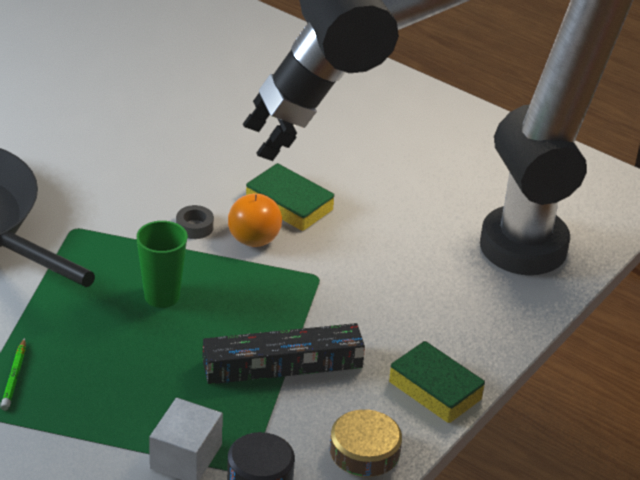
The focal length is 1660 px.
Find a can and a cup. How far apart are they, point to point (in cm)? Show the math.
Can: at (365, 443), depth: about 195.1 cm
Cup: at (161, 261), depth: about 210.5 cm
Offset across the image: about 33.2 cm
Depth offset = 210.5 - 195.1 = 15.4 cm
Total distance = sqrt(offset across the image^2 + depth offset^2) = sqrt(33.2^2 + 15.4^2) = 36.6 cm
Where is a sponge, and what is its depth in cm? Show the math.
Position in the image: (293, 195)
Opposite edges: (255, 177), (324, 215)
Apparent size = sqrt((324 - 255)^2 + (215 - 177)^2) = 79 px
Real size: about 11.4 cm
Distance from the camera = focal length * real size / apparent size = 1660 * 11.4 / 79 = 239.5 cm
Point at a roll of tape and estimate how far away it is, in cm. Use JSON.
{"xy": [196, 215], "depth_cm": 230.8}
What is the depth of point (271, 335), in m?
2.079
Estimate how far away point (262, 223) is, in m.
2.232
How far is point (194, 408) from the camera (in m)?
1.950
